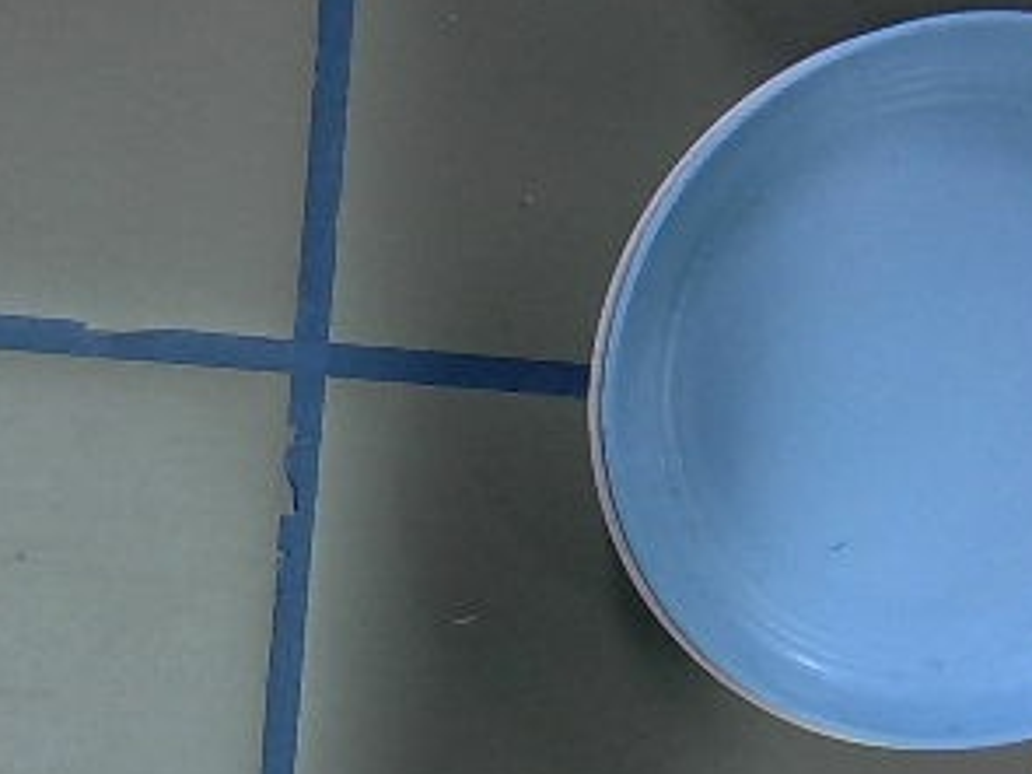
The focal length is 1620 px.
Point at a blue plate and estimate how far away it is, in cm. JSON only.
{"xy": [970, 341], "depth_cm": 47.9}
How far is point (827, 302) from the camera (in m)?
0.474
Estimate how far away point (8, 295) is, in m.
0.466
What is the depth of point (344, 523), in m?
0.482
